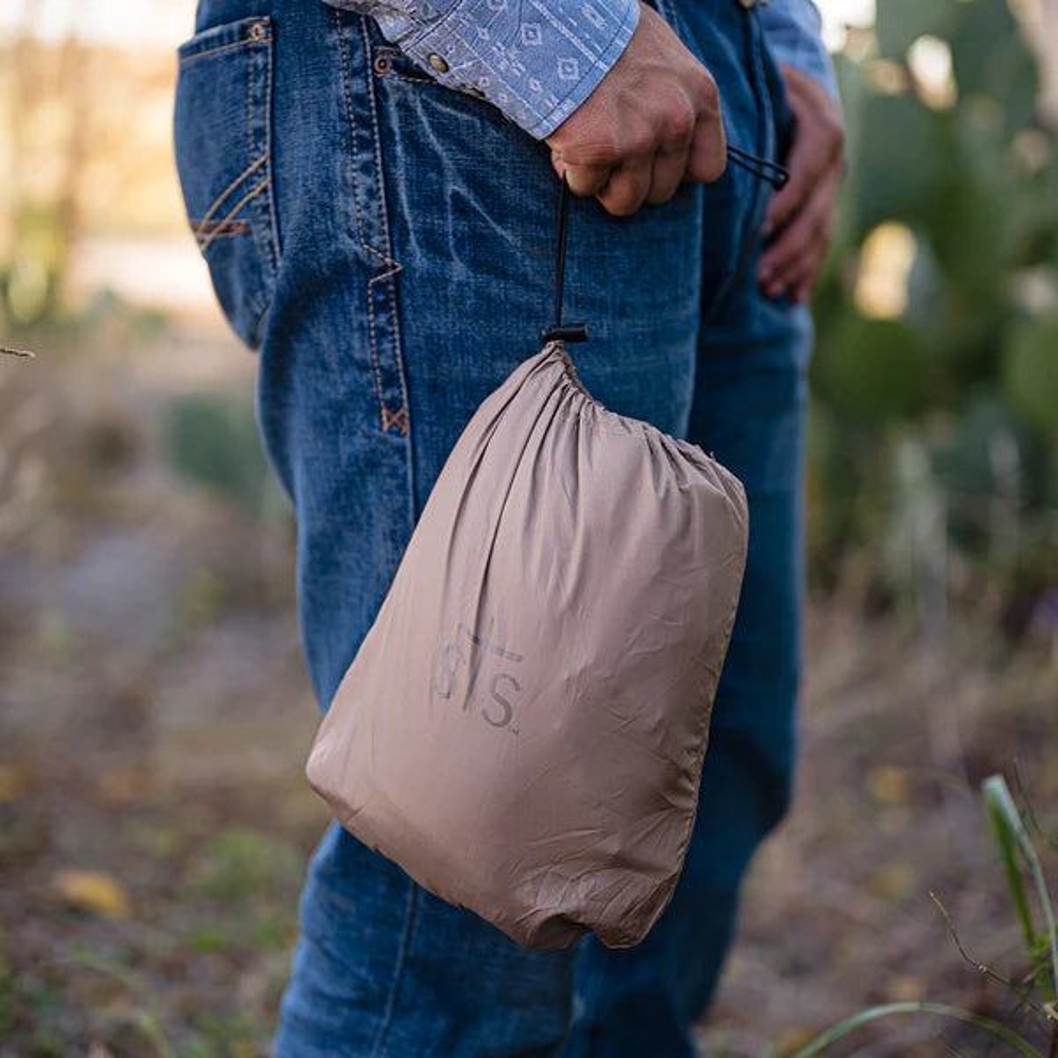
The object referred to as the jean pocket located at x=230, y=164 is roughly 16.5 centimeters long.
